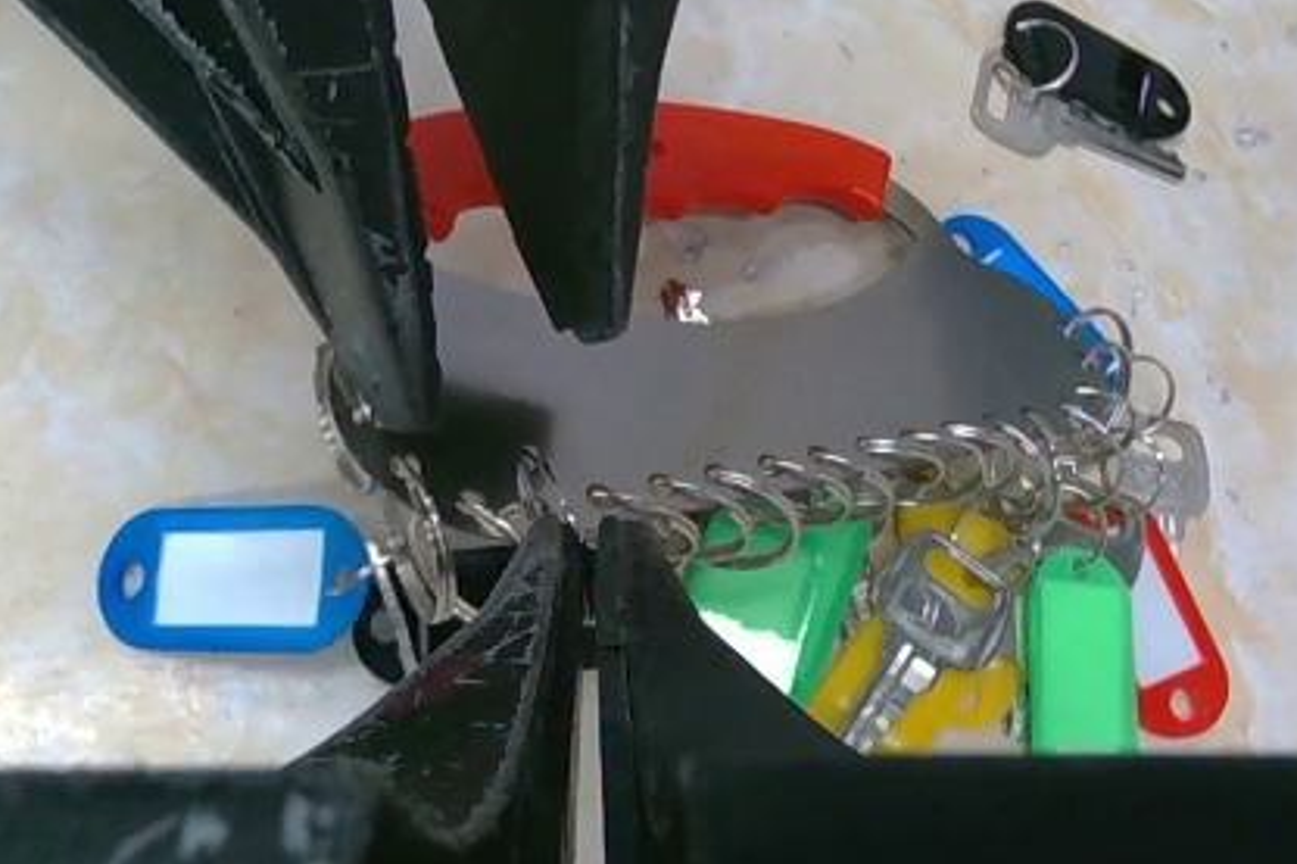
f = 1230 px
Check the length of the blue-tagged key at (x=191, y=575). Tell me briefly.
Looks like 4 centimetres.
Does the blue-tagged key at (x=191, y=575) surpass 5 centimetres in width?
no
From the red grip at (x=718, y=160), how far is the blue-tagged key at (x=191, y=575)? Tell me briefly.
Approximately 12 centimetres.
